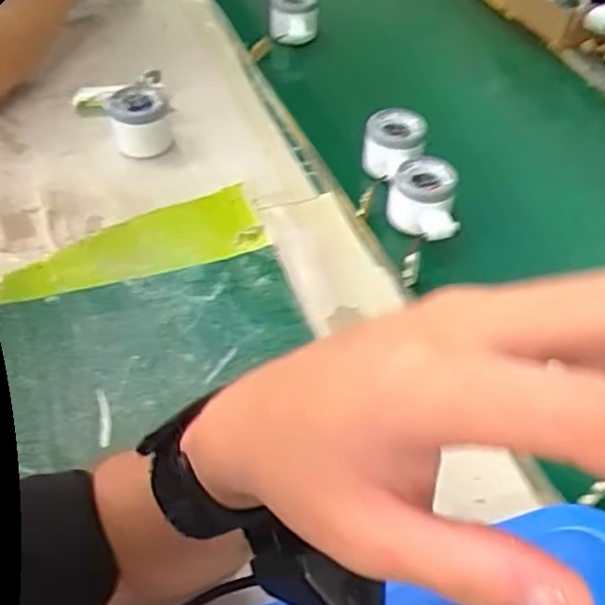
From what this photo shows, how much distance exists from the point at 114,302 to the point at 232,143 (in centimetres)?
25.5

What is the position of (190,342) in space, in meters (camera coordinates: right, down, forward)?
(-0.089, 0.032, 0.567)

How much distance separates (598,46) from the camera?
916mm

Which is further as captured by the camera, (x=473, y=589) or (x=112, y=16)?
(x=112, y=16)

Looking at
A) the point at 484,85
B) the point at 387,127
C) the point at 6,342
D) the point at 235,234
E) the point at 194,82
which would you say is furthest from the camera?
the point at 484,85

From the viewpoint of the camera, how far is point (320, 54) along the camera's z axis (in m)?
0.91

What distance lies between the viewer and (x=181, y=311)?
582mm

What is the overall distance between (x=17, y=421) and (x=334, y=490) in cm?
40.3

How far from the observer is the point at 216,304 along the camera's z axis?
59.1 centimetres

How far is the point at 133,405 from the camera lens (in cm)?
52.6

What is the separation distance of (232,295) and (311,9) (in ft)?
1.60

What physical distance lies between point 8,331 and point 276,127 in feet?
1.19

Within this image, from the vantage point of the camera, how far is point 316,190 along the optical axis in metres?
0.70

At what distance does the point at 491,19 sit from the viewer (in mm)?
1132

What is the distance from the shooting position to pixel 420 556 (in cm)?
15.9

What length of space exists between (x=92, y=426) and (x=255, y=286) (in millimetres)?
176

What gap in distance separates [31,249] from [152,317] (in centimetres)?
14.0

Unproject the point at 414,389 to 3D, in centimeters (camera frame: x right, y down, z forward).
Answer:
(2.4, 1.9, 15.5)

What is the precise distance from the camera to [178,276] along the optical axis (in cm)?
60.8

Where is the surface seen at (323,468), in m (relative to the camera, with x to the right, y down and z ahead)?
(0.005, 0.040, 0.172)

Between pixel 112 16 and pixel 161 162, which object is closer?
pixel 161 162

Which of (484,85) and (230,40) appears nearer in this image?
(230,40)

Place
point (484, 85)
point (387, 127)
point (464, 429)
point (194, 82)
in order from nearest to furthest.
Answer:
point (464, 429), point (387, 127), point (194, 82), point (484, 85)
